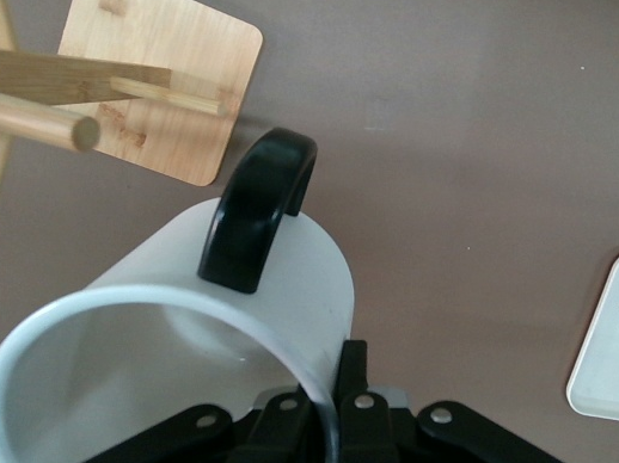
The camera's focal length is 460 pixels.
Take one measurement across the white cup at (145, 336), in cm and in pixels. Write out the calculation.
True span ≈ 9.1 cm
Edges: (7, 337), (347, 335)
Span in pixels = √((347 - 7)² + (337 - 335)²) = 340 px
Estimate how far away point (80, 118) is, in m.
0.120
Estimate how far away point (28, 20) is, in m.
0.404
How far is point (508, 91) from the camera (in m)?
0.467
